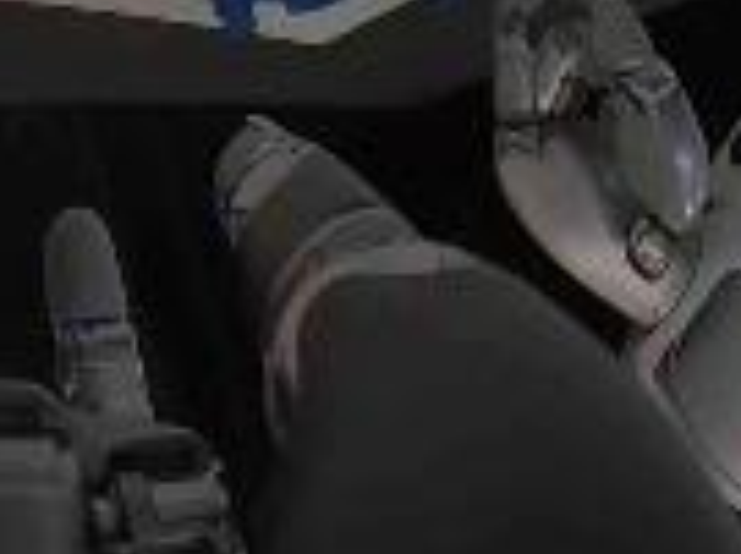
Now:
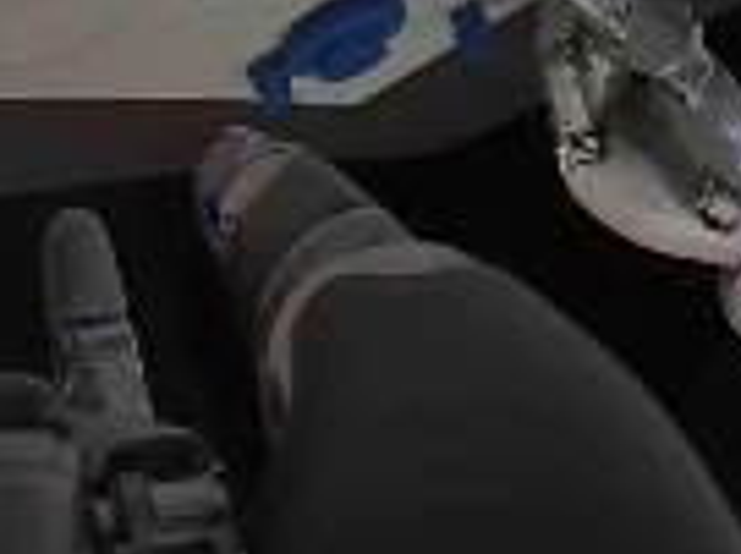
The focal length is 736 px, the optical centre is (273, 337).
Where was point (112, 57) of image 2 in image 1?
out of view
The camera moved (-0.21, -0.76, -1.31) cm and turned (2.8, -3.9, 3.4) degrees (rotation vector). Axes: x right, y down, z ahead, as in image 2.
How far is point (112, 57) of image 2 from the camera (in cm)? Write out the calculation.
Same point in image 1: out of view, so can't triangulate
Depth by eye ~ 27.9 cm
